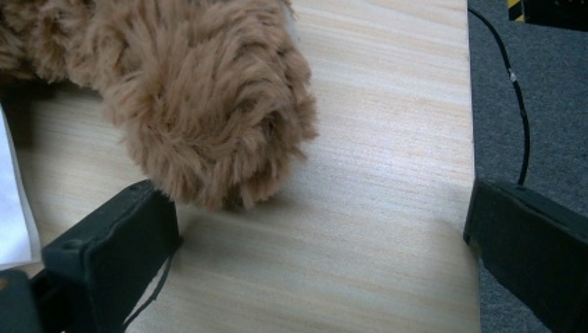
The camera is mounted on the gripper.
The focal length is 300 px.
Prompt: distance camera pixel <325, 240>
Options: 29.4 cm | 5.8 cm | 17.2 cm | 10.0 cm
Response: 10.0 cm

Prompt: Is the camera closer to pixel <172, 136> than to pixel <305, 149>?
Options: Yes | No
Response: Yes

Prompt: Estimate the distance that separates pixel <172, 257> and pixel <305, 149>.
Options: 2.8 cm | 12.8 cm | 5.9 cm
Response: 5.9 cm

